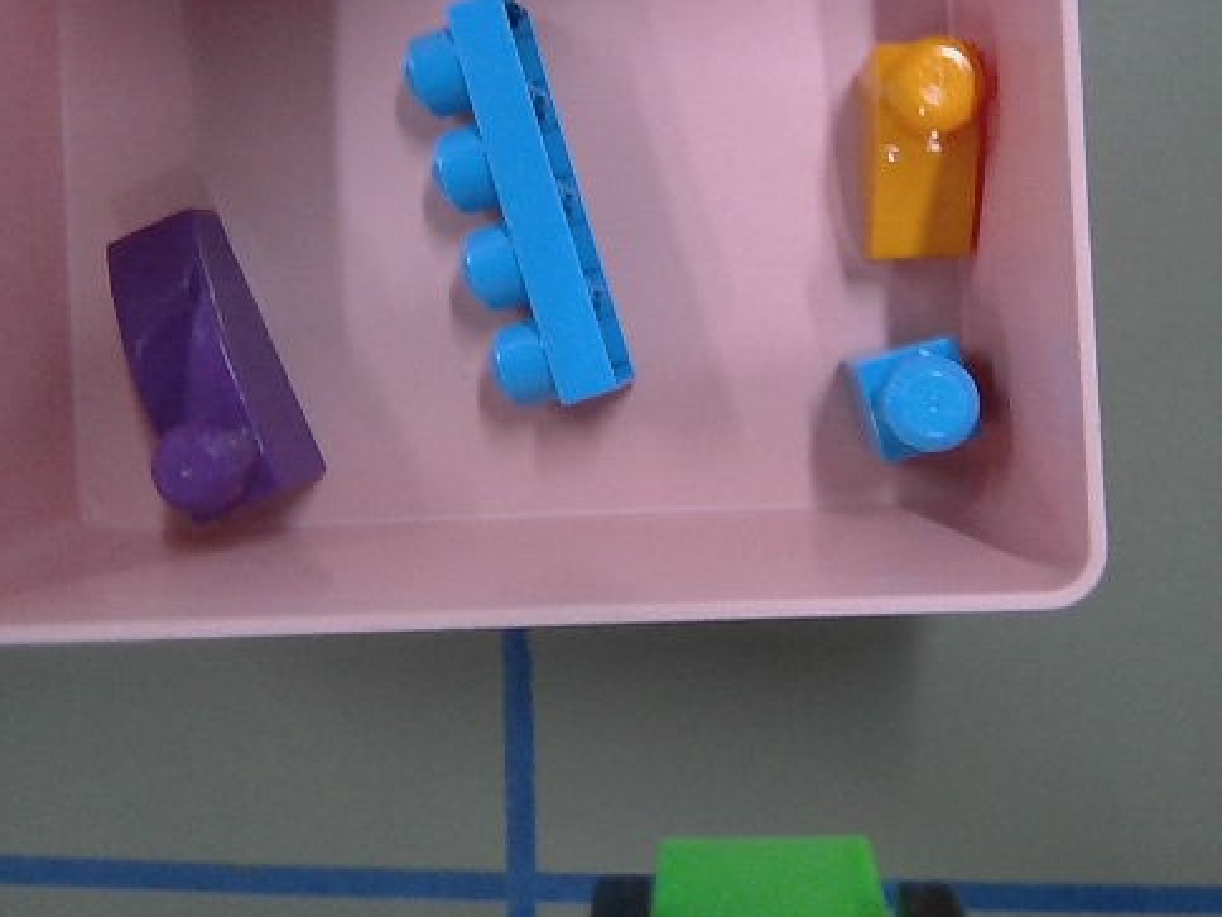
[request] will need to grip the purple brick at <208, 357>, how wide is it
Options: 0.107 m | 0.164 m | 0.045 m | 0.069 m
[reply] 0.045 m
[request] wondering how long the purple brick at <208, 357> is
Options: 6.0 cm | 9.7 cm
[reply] 9.7 cm
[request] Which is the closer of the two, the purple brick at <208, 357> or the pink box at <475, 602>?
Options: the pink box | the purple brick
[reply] the pink box
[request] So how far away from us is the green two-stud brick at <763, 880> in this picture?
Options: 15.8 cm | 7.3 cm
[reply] 15.8 cm
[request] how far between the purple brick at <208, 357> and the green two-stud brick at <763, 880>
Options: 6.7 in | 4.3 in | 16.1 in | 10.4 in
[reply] 10.4 in
